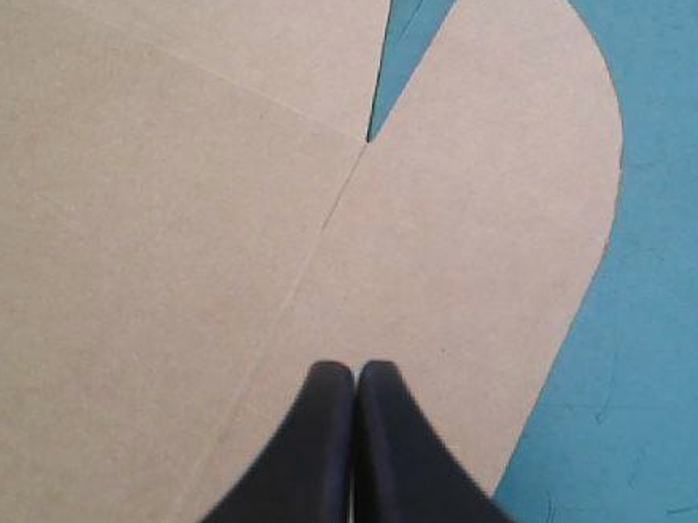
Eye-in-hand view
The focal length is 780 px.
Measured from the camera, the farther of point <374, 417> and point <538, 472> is point <538, 472>.
